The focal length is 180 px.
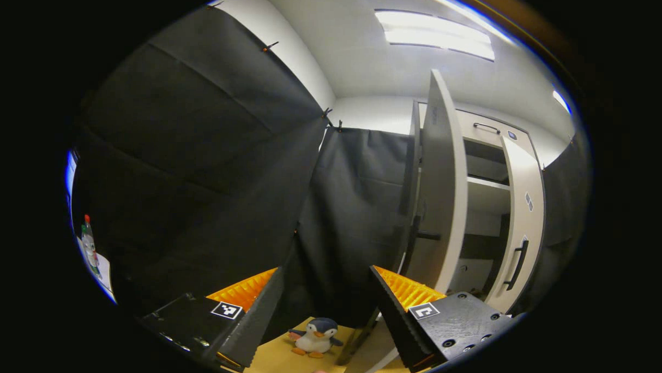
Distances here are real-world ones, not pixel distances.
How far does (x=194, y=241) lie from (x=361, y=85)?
6.557 feet

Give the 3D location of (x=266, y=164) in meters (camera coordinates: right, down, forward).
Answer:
(-0.246, -0.098, 0.628)

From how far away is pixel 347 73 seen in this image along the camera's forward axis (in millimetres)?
1464

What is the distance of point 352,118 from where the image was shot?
5.343ft

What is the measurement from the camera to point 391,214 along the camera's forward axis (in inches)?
31.42

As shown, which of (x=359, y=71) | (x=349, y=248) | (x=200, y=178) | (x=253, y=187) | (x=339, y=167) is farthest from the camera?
(x=359, y=71)

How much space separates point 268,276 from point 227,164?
0.482 m

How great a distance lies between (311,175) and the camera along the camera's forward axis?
88.6 centimetres

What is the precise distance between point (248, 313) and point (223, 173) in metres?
0.515

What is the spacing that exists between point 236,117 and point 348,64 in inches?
59.24

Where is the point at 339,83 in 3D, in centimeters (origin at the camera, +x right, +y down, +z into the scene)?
(9.5, -128.7, 161.4)

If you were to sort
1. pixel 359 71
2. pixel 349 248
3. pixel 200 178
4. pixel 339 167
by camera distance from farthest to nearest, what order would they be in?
1. pixel 359 71
2. pixel 339 167
3. pixel 349 248
4. pixel 200 178

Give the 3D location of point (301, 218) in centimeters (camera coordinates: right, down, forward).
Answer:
(-13.9, 17.0, 79.1)

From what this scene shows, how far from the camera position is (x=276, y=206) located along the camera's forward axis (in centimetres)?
67.4

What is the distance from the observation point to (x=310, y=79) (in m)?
1.319

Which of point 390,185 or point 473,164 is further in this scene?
point 390,185

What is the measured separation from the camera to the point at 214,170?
0.438 metres

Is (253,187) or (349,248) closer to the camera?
(253,187)

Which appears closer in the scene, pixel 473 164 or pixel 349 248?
pixel 473 164

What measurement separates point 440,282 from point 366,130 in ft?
3.484

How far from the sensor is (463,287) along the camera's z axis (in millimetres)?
414

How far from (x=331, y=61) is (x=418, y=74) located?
876mm

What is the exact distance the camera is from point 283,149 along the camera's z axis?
2.318 ft
